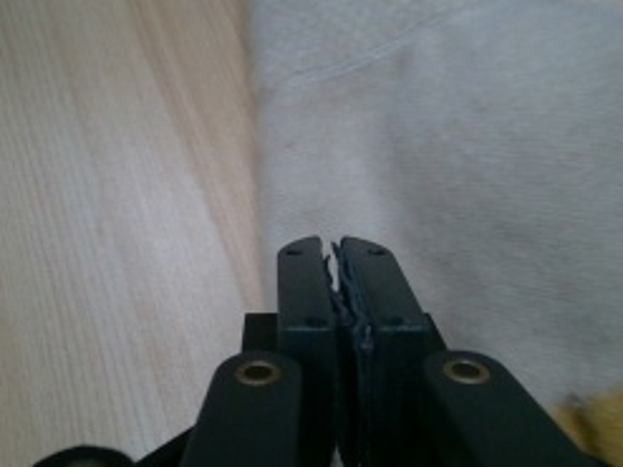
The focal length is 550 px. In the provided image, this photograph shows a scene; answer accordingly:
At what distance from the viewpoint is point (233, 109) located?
15.4 centimetres

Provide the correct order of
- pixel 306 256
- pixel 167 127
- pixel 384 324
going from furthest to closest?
pixel 167 127 → pixel 306 256 → pixel 384 324

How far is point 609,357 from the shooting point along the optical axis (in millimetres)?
93

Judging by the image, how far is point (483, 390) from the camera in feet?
0.21

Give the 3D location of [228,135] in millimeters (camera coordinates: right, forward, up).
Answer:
(-23, 152, 27)

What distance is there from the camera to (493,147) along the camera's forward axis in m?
0.12

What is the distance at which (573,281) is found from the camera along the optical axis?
4.37 inches

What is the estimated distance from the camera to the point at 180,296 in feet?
0.46

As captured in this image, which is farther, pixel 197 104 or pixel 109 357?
pixel 197 104

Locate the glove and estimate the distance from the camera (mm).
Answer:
[508, 132], 118 mm

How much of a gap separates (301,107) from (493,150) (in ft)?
0.15

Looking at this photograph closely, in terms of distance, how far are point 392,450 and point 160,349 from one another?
7.9 centimetres

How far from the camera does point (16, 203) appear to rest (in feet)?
0.51

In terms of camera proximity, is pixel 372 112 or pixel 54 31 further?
pixel 54 31

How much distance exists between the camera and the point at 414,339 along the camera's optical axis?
70mm

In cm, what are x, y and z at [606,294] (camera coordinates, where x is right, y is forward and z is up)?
(5.8, 11.0, -1.2)

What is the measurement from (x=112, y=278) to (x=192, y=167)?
1.46 inches

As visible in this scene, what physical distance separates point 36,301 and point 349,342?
103 millimetres
